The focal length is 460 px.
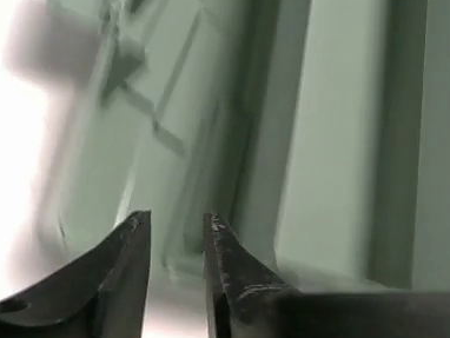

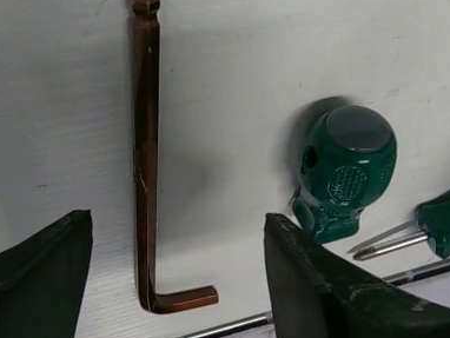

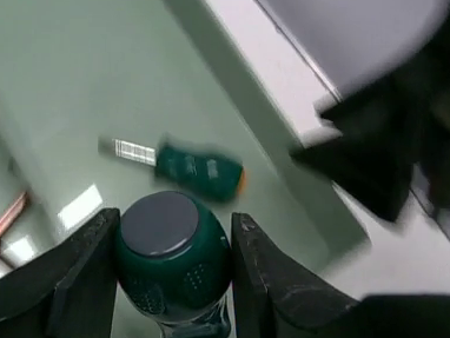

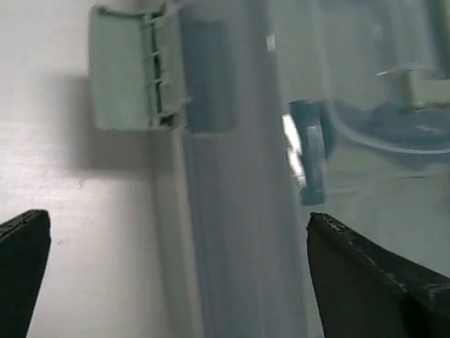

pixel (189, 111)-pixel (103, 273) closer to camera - Pixel (189, 111).
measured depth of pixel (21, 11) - 39.2 cm.
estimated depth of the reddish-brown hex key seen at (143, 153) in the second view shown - 15.9 cm.
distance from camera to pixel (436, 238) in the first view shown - 37.3 cm.
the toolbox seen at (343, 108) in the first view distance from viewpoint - 42.3 cm.
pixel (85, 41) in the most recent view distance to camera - 41.0 cm.
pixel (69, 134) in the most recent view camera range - 38.9 cm.
